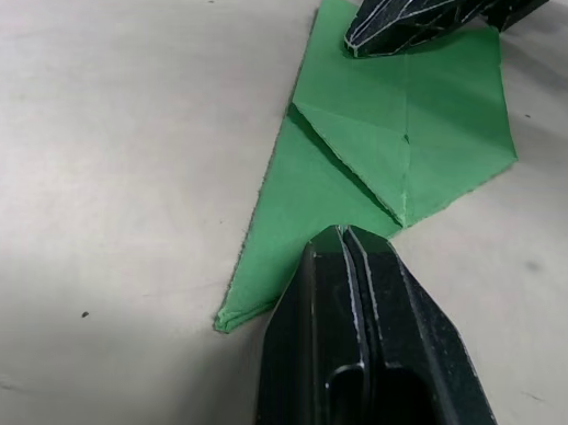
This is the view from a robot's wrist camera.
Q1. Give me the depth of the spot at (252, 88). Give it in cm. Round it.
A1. 13 cm.

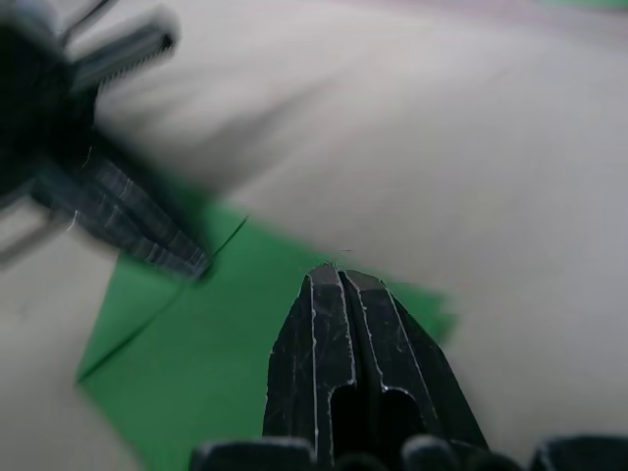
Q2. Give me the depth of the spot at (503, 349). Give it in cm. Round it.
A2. 9 cm.

